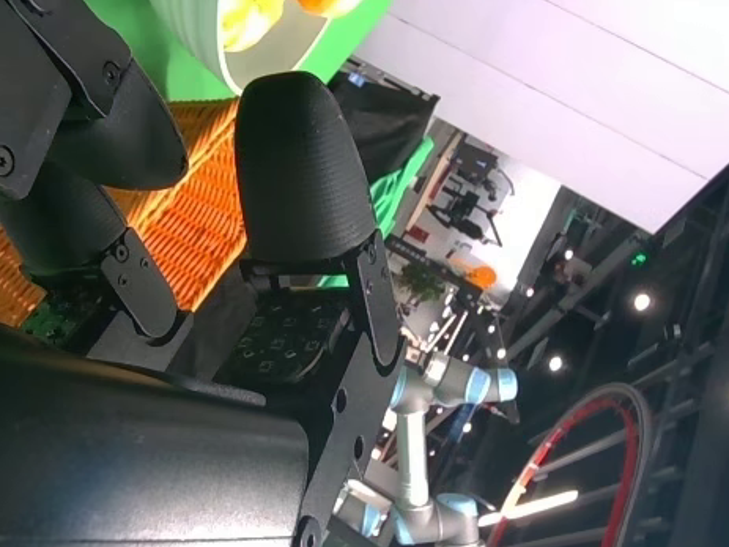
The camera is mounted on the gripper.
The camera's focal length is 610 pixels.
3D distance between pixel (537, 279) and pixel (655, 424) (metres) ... 2.28
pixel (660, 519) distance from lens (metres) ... 3.77
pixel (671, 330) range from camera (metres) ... 4.77
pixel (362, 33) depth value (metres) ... 0.89
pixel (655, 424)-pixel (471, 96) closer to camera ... pixel (471, 96)
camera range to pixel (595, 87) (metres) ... 2.56
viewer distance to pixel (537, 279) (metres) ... 6.21
